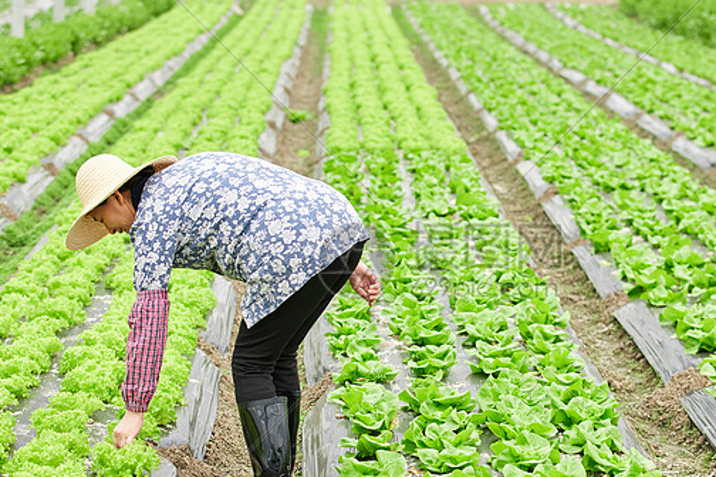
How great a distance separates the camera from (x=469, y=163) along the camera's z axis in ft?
34.1

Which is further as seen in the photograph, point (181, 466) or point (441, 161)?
point (441, 161)

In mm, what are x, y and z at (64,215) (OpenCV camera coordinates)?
(-2282, -181, 8632)

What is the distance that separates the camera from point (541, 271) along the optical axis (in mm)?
8373

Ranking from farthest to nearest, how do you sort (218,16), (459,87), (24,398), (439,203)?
(218,16) > (459,87) > (439,203) > (24,398)

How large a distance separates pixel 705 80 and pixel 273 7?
12860mm

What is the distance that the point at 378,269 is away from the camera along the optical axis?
7672mm

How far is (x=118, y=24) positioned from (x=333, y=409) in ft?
55.6

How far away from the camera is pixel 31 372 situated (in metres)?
5.78

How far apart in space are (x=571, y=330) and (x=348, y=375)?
1.71 metres

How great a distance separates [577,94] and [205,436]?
1078 cm

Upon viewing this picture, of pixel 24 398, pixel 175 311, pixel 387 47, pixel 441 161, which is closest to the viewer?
pixel 24 398

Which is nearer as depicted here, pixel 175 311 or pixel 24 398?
pixel 24 398

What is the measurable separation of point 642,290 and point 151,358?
4.08m

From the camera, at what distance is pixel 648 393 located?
20.4ft

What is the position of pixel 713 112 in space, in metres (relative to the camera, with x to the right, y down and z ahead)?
(4.41, -1.56, 13.14)

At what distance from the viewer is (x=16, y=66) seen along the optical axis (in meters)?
15.0

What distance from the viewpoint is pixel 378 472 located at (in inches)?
184

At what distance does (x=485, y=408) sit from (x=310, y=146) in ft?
24.8

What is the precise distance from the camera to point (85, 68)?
53.0ft

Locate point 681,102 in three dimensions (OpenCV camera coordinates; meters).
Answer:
(4.24, -1.79, 13.95)

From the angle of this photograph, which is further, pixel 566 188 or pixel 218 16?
pixel 218 16

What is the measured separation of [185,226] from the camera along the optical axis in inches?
169
